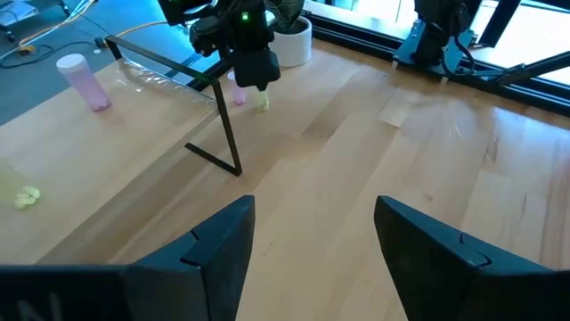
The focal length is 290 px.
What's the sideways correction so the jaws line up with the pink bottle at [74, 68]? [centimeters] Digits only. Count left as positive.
23.9
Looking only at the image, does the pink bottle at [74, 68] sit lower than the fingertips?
no
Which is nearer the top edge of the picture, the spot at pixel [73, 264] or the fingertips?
the fingertips
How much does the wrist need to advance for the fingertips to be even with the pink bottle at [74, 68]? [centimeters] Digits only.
22.3
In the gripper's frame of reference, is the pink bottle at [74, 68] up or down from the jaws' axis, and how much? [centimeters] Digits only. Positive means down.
-4.7
